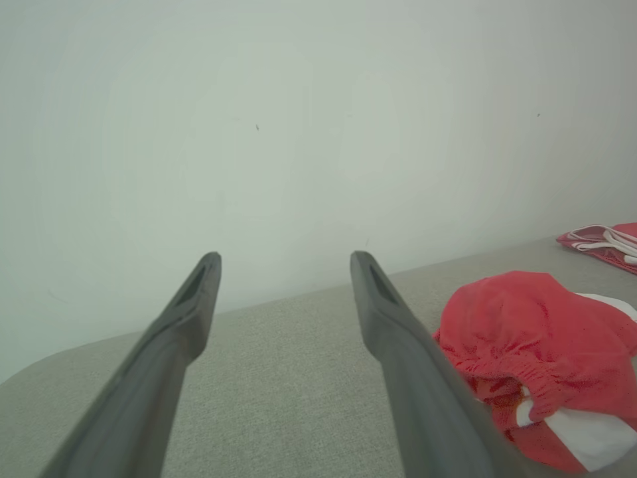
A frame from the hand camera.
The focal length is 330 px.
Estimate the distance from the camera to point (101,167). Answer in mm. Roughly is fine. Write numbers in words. Four hundred eighty-four millimetres
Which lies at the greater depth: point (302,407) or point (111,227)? Point (111,227)
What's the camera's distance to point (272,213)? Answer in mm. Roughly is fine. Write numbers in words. Five hundred ninety millimetres
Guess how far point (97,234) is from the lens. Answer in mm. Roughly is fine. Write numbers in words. Five hundred seven millimetres
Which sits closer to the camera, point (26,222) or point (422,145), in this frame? Point (26,222)
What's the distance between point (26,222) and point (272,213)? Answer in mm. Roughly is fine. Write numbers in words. Four hundred fifteen millimetres
